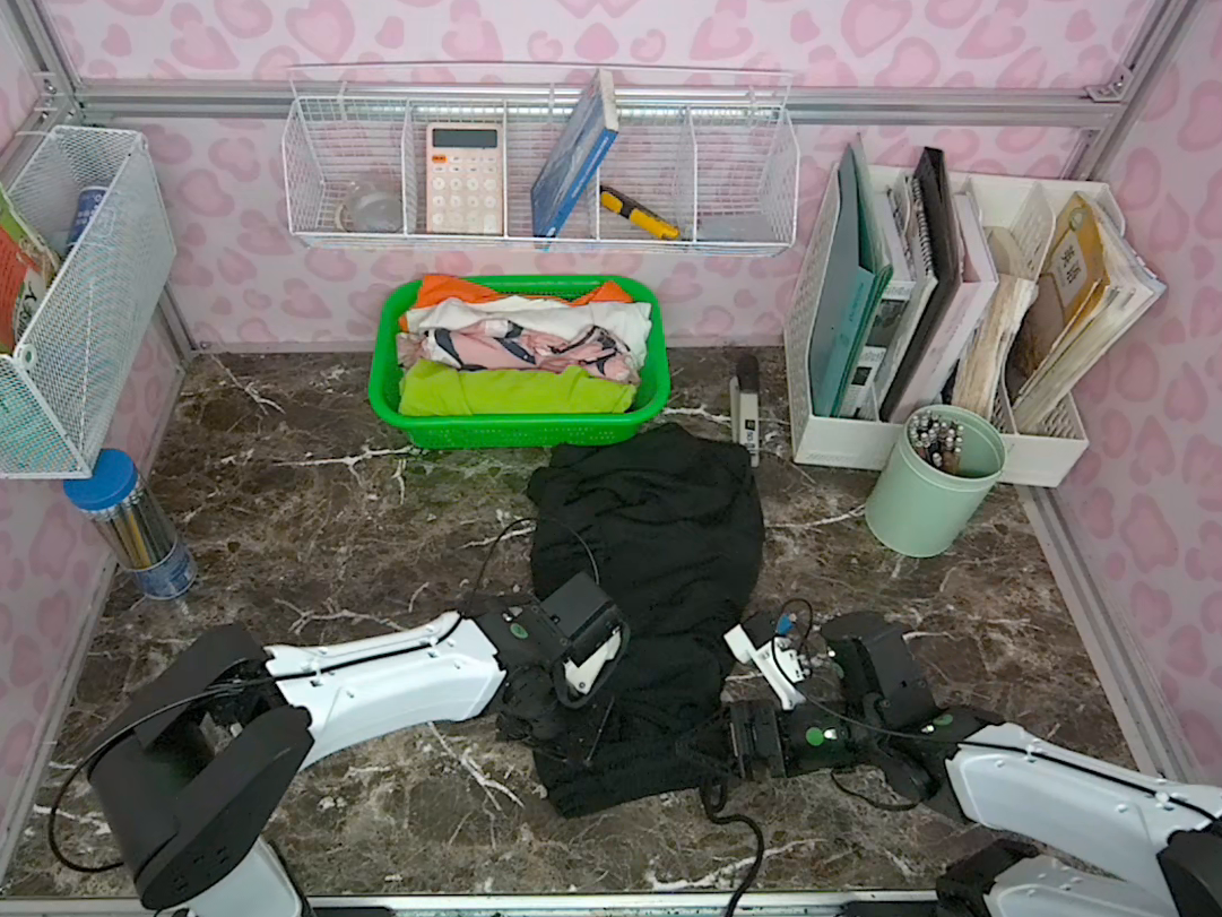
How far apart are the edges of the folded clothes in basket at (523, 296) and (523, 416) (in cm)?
18.6
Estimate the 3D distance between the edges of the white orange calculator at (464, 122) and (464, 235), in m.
0.128
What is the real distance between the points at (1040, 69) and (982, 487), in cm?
48.4
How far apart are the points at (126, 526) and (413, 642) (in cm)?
46.1
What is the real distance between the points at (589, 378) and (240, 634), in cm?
64.8
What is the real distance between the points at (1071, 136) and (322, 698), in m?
1.066
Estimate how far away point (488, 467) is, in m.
1.098
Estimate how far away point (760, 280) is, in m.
1.192
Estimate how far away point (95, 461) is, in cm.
83.1
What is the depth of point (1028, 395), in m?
1.053
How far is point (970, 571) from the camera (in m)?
0.996
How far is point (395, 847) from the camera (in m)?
0.812
